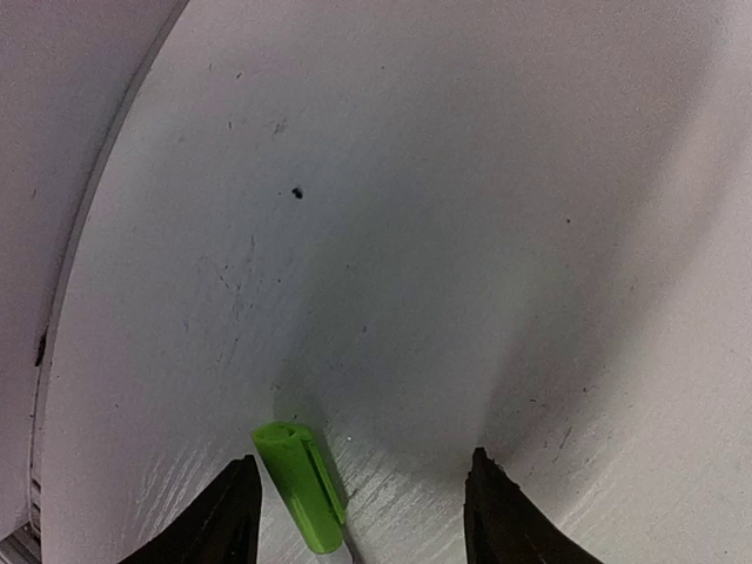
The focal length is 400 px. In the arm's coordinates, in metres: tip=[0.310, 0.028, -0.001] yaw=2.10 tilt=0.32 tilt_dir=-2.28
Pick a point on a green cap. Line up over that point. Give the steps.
Green cap: pixel (299, 484)
Spot straight below the gripper: (370, 459)
Offset right in the picture ~ -0.018 m
Offset up in the picture ~ -0.003 m
Picture right, in the arm's axes = (cos(yaw), sin(yaw)) = (cos(2.10), sin(2.10)) = (-0.505, 0.863)
Picture up, in the arm's axes = (-sin(yaw), cos(yaw)) = (-0.863, -0.505)
Move = offset right * picture right + offset up * picture up = -0.018 * (-0.505, 0.863) + (-0.003) * (-0.863, -0.505) = (0.012, -0.014) m
Goal = tip + move = (0.310, 0.028) + (0.012, -0.014) = (0.322, 0.014) m
Distance to move = sqrt(0.012**2 + (-0.014)**2) = 0.018 m
Lined up already (within 0.02 m)? 0.018 < 0.02, so yes
